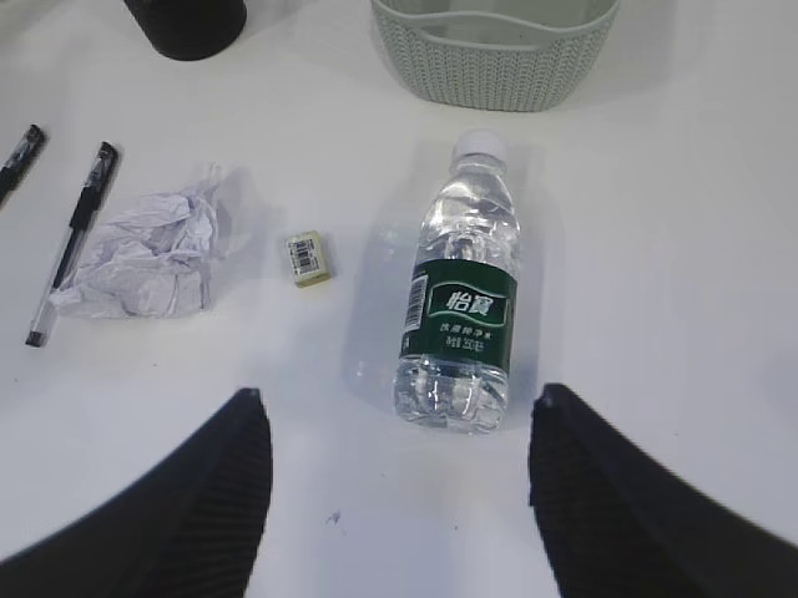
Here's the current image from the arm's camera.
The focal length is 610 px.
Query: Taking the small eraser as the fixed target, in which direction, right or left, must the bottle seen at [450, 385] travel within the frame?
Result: Left
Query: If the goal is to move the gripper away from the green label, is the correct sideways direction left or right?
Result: Left
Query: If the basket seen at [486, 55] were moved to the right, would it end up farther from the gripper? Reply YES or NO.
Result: YES
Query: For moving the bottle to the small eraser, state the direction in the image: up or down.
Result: Up
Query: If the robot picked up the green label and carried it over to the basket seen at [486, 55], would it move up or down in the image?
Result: Up
